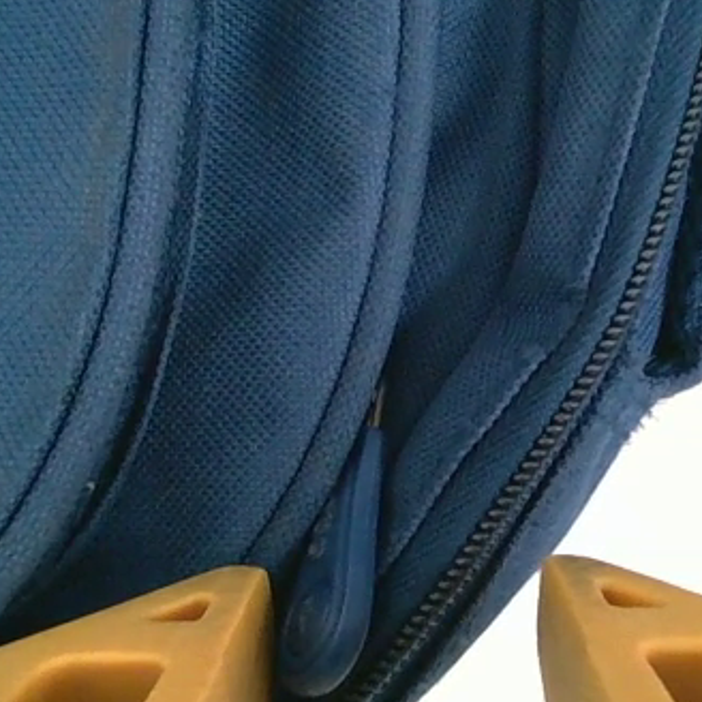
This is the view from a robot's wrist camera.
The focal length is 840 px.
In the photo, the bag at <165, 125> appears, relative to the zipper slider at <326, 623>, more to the left.
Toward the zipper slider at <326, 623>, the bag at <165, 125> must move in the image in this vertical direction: down.
